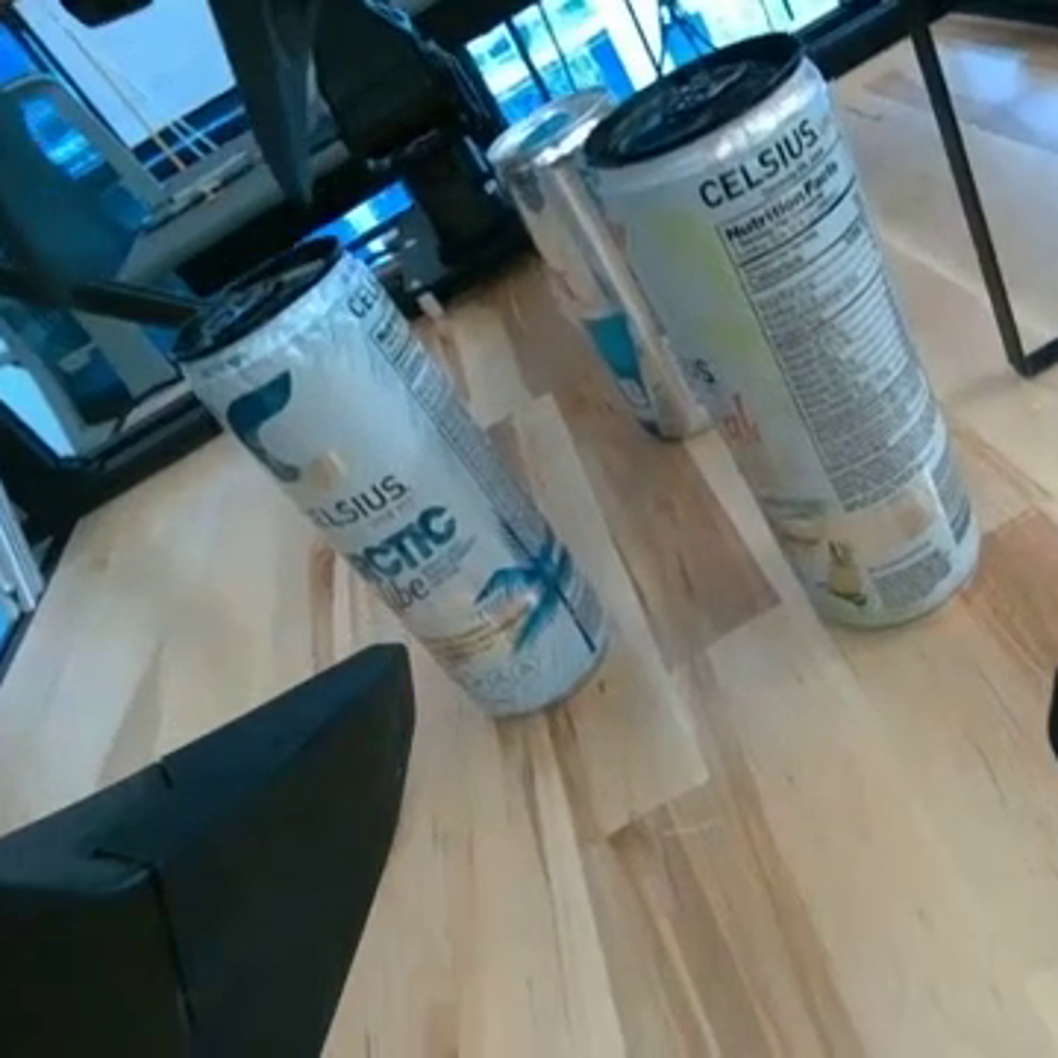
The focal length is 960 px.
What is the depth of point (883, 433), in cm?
24.2
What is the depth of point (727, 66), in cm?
21.7
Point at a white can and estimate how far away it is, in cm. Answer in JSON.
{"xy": [539, 145], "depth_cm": 33.4}
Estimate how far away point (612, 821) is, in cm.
27.9
